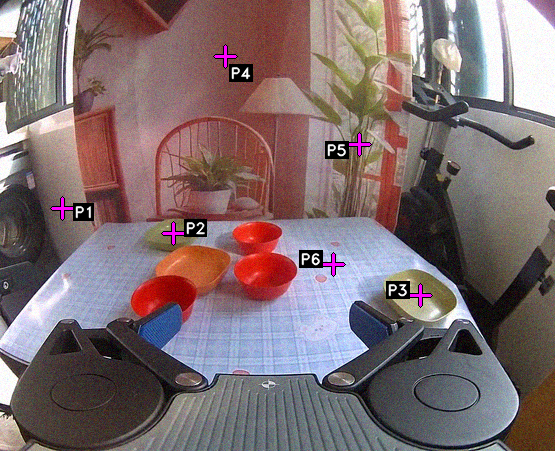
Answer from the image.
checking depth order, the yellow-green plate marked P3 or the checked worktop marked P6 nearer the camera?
the yellow-green plate
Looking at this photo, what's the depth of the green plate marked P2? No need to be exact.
0.71 m
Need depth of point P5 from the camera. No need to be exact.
0.81 m
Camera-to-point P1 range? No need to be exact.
1.21 m
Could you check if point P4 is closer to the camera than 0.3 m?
no
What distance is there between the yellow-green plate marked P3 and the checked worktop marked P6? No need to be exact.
0.21 m
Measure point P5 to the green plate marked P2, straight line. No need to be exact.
0.67 m
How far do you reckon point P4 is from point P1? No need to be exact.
1.30 m
